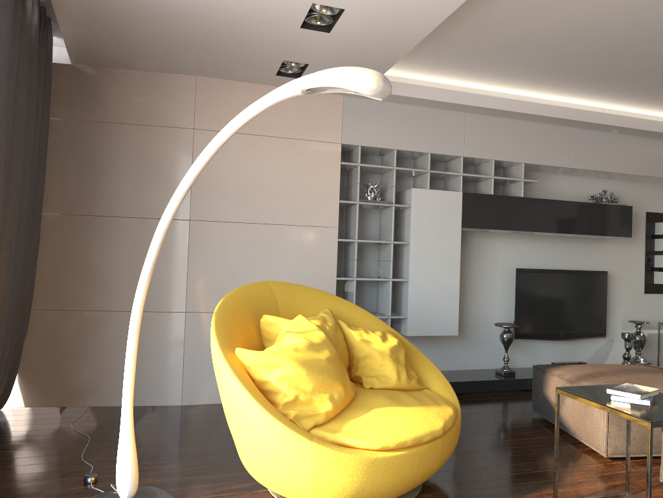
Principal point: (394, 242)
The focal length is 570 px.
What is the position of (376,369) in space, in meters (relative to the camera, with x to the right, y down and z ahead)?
(-0.10, 0.69, 3.11)

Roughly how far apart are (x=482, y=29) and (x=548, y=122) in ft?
6.14

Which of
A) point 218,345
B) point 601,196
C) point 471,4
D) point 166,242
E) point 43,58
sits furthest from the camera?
point 601,196

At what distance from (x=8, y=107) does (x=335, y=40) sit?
1817 mm

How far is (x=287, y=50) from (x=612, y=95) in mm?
2994

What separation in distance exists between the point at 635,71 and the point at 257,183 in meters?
3.10

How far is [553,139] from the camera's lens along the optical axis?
5457 millimetres

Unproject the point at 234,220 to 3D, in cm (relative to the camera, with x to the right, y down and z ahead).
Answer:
(-124, -18, 443)

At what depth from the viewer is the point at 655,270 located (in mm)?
6335

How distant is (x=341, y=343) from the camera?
3.11m

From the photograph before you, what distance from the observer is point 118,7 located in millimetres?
3178

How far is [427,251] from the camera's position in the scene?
4.98 m

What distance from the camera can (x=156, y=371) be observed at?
4.25 metres

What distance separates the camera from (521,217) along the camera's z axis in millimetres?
5320

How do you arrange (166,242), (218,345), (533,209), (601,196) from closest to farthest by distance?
(218,345) < (166,242) < (533,209) < (601,196)

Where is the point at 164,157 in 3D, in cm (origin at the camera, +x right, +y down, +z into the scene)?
(-173, -64, 429)

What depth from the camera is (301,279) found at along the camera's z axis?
181 inches

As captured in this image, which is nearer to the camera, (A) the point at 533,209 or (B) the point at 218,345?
(B) the point at 218,345

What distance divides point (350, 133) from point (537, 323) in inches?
104

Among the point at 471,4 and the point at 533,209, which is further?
the point at 533,209

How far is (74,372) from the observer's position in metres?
4.14

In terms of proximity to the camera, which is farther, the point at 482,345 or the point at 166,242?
the point at 482,345

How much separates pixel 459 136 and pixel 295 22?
85.5 inches
